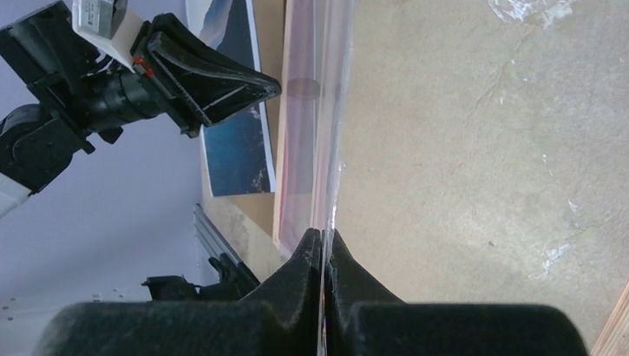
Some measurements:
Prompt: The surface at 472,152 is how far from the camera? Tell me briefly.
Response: About 22.6 cm.

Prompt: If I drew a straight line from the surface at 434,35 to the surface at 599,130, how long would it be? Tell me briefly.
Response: About 11.5 cm apart.

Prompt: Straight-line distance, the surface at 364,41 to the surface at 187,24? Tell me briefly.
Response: Close to 53.7 cm.

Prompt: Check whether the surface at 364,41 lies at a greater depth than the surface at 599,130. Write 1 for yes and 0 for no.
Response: 1

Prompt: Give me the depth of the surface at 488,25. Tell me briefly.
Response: About 20.9 cm from the camera.

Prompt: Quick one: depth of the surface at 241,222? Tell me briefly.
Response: 59.6 cm or so.

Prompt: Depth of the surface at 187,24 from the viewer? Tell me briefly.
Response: 72.5 cm or so.

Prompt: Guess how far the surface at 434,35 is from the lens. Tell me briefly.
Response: About 24.2 cm from the camera.

